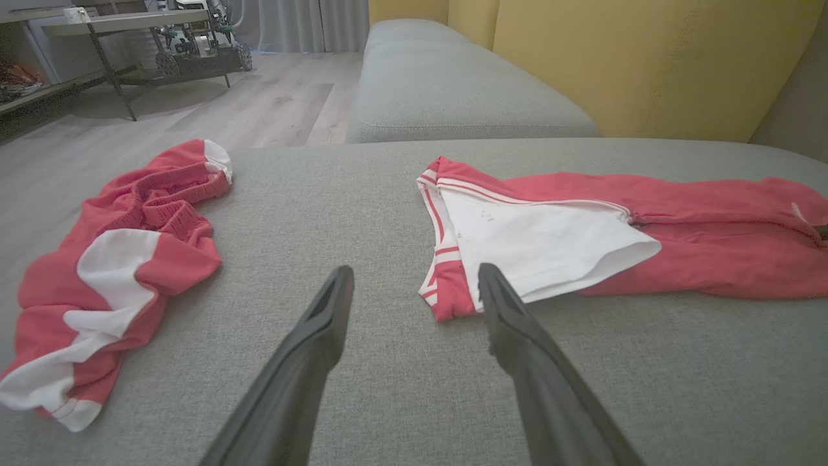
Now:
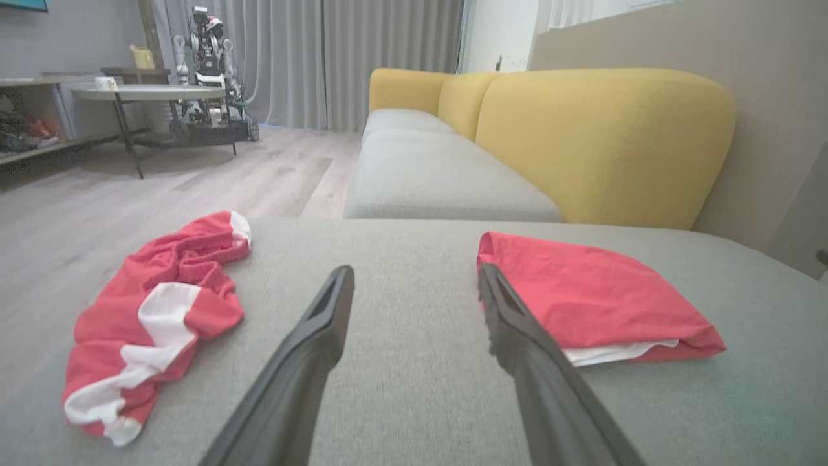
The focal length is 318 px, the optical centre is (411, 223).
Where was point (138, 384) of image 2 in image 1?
[89, 356]
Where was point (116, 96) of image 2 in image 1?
[90, 28]
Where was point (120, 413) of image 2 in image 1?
[68, 394]
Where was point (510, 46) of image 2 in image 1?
out of view
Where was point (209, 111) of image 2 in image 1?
[196, 40]
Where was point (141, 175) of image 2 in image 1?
[133, 116]
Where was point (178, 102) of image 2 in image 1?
[161, 32]
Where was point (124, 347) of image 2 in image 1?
[67, 313]
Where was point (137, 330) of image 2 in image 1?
[84, 290]
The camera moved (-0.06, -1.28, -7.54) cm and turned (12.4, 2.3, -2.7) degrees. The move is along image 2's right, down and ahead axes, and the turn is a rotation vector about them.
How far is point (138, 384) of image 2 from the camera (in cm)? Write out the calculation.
Match in image 1: (89, 356)
Lens distortion: too large to triangulate
Estimated depth: about 22.4 cm
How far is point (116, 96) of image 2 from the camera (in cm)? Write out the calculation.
Match in image 1: (90, 28)
Lens distortion: too large to triangulate
Estimated depth: about 153.0 cm
